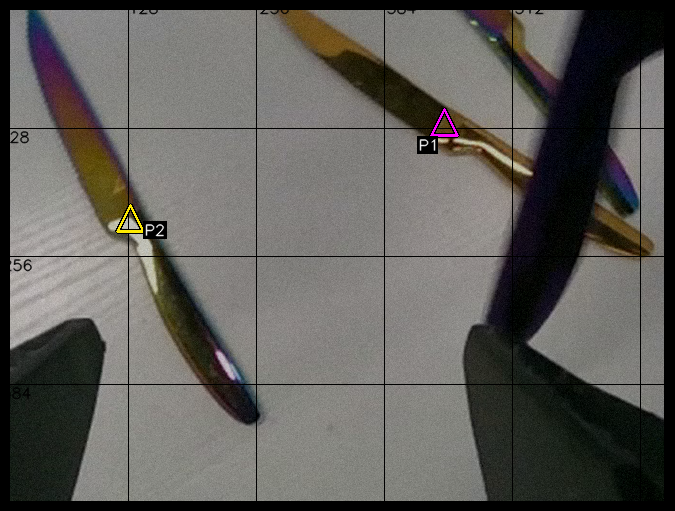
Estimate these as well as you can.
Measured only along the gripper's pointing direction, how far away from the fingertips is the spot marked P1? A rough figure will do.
Roughly 19 centimeters
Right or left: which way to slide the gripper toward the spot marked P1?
Right
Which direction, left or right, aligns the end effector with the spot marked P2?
Left
